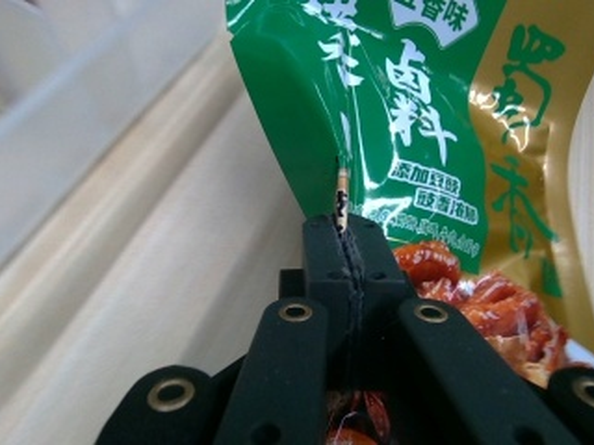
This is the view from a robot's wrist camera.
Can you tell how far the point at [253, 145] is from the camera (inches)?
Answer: 7.1 inches
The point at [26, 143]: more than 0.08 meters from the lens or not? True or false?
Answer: true
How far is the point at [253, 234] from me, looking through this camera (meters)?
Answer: 0.158 meters
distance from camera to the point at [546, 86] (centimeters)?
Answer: 15.6 centimeters
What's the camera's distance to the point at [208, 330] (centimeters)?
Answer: 13.8 centimeters
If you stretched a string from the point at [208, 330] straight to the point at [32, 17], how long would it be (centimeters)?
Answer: 10.8 centimeters
